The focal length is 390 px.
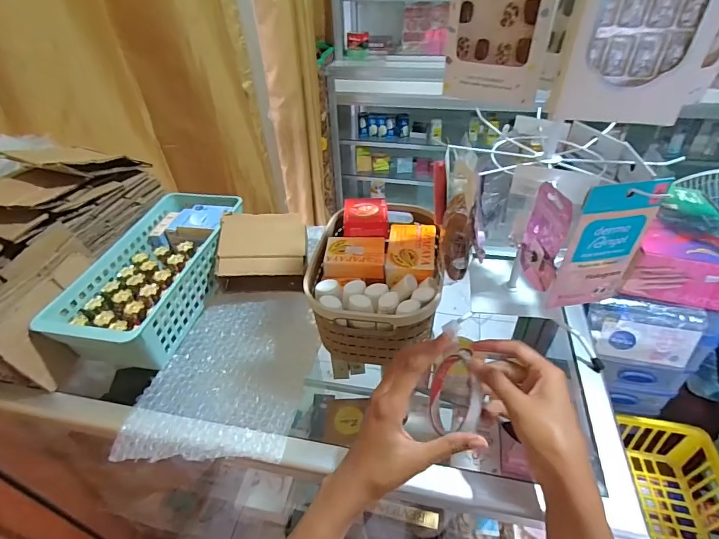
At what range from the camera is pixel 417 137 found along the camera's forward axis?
5.939 feet

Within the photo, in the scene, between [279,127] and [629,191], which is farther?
[279,127]

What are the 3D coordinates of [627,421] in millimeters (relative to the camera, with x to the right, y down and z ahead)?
(403, 229, 589)

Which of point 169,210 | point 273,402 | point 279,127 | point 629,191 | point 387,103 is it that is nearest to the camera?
point 629,191

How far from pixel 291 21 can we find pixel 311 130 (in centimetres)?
37.3

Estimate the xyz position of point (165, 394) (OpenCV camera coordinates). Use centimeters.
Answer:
(-22.8, 14.7, 45.9)

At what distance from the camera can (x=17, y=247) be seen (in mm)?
498

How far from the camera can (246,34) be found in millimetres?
962

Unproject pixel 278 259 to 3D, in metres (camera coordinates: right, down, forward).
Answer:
(-0.114, -0.014, 0.549)

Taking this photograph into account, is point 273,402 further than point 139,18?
No

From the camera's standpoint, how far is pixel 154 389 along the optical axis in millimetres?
463

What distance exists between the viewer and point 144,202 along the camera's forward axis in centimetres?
65.4

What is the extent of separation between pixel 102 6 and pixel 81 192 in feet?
1.336

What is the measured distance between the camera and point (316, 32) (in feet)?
5.601

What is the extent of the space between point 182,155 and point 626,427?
1.039m

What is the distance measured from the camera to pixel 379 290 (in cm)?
44.3

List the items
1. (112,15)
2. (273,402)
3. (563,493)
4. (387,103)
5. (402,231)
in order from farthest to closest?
(387,103), (112,15), (402,231), (273,402), (563,493)

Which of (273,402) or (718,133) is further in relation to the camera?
(718,133)

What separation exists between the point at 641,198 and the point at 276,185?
1.027 meters

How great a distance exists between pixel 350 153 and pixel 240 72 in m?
1.223

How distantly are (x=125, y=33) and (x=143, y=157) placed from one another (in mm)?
253

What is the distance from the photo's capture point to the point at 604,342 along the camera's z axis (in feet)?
1.706

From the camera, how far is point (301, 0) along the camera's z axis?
4.044ft
